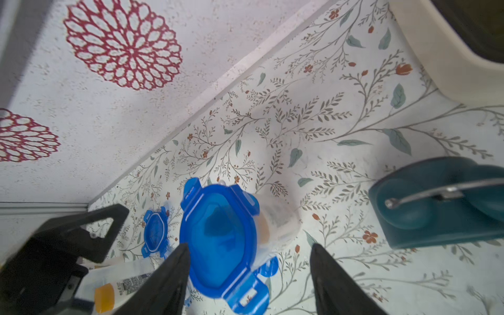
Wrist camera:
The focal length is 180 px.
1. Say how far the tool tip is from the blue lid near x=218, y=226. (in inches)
2.7 inches.
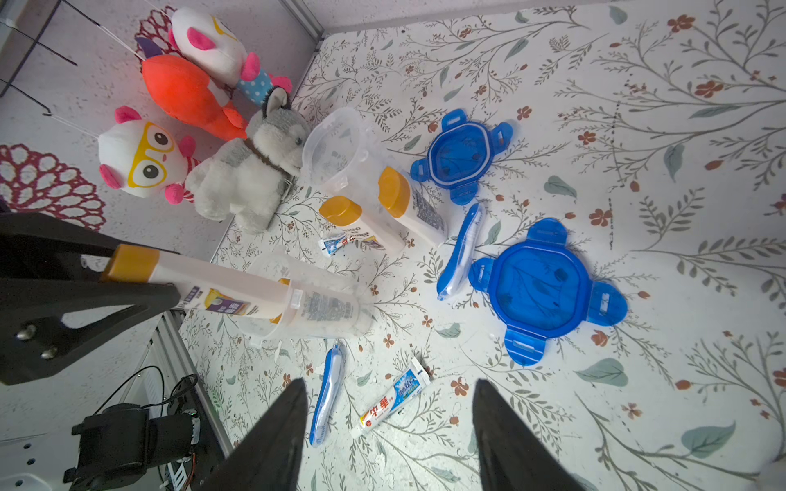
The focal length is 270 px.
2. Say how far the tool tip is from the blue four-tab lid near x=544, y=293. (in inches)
8.7 inches.
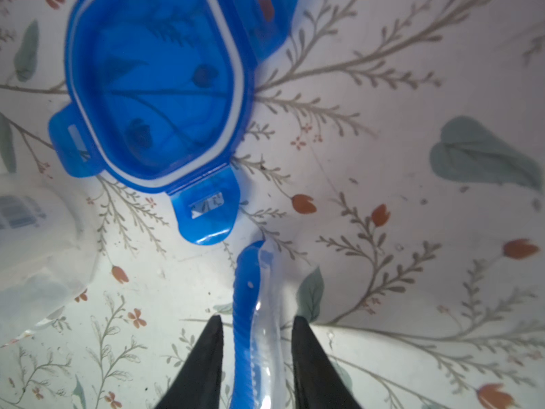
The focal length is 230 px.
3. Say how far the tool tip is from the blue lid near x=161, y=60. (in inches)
4.4 inches.
